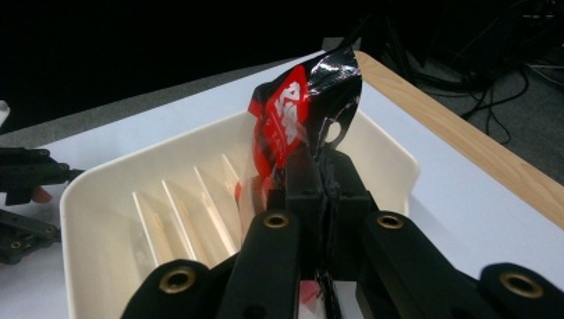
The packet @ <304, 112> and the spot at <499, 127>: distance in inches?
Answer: 59 inches
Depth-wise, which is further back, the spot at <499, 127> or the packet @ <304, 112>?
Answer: the spot at <499, 127>
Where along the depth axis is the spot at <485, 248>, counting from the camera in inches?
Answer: 11 inches
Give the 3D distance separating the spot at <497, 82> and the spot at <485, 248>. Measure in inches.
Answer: 62 inches
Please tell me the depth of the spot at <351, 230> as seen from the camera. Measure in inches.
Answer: 3 inches
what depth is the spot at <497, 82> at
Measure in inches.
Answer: 58 inches
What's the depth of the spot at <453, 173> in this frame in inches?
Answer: 13 inches
